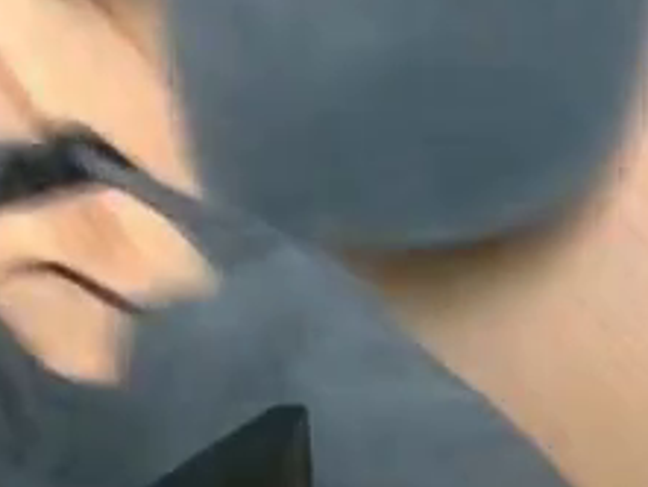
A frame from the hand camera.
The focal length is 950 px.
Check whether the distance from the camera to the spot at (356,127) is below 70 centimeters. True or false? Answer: True
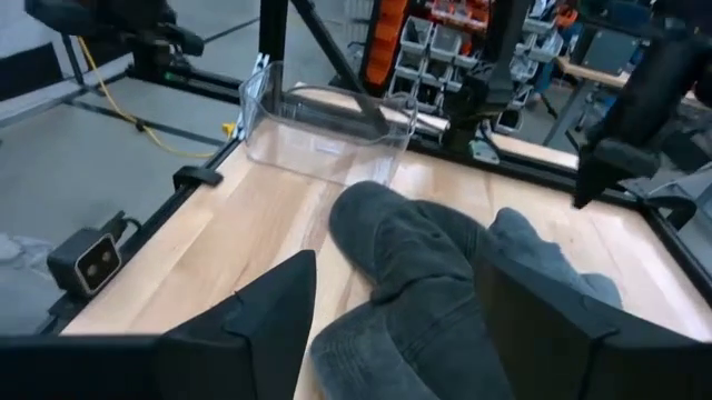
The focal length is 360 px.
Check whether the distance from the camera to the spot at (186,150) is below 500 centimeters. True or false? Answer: True
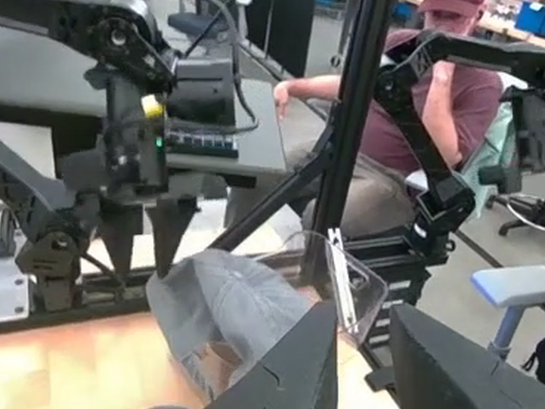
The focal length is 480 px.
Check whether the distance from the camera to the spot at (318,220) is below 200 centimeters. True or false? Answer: True
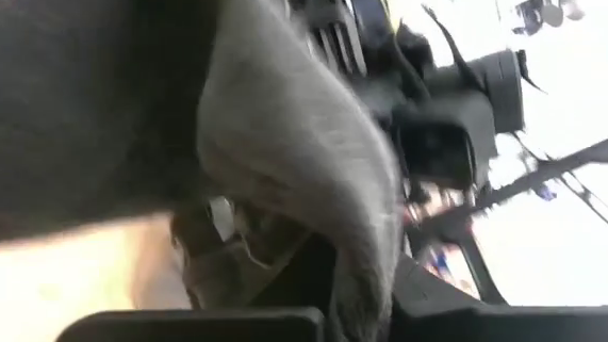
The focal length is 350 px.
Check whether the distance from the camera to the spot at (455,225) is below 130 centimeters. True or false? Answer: True
